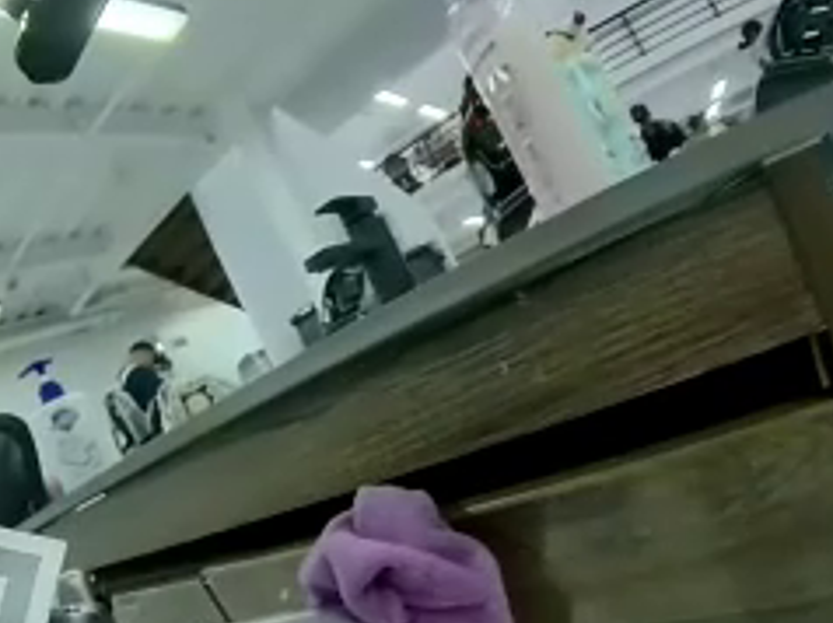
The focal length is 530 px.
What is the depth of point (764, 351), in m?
0.158
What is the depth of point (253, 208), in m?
3.562
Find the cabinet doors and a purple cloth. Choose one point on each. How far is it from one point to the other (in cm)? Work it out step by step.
Cabinet doors: at (719, 509), depth: about 17.6 cm
Purple cloth: at (407, 568), depth: about 19.1 cm
Difference across the image: about 11.4 cm
Depth difference = 19.1 - 17.6 = 1.5 cm
Distance = sqrt(difference across the image^2 + depth difference^2) = sqrt(11.4^2 + 1.5^2) = 11.5 cm
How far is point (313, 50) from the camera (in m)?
2.847
